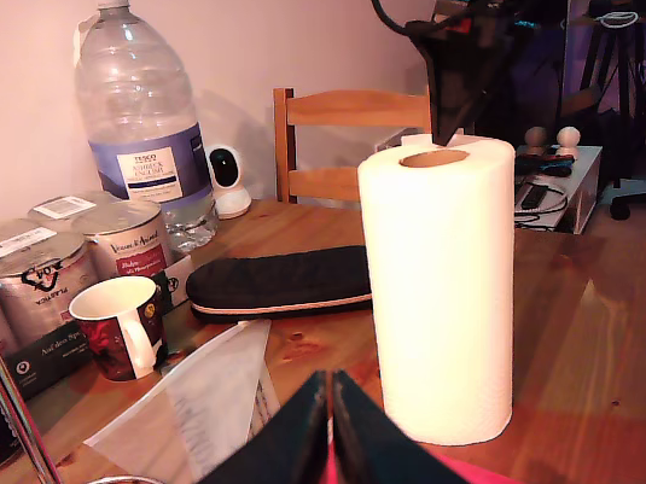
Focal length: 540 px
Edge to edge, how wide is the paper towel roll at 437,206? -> 96 mm
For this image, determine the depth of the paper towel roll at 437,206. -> 330 mm
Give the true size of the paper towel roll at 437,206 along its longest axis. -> 221 mm
